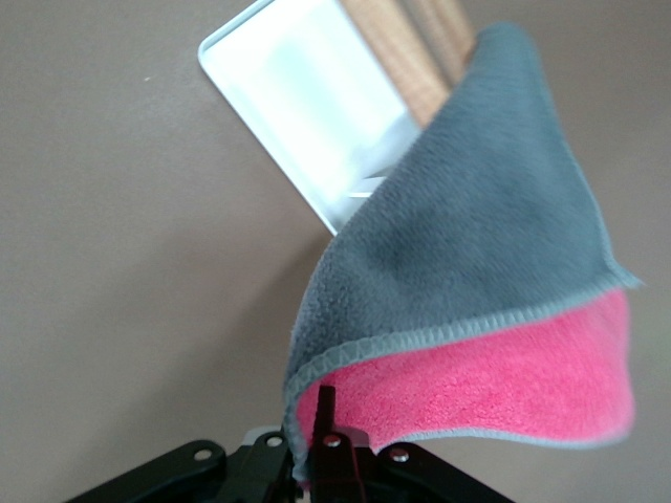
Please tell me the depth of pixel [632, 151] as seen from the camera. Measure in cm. 31.8 centimeters
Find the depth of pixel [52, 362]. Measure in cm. 22.9 centimeters
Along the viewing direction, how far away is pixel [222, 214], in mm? 240 millimeters
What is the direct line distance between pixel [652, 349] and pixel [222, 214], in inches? 15.4 inches
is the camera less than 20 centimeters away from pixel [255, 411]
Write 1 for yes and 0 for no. 0
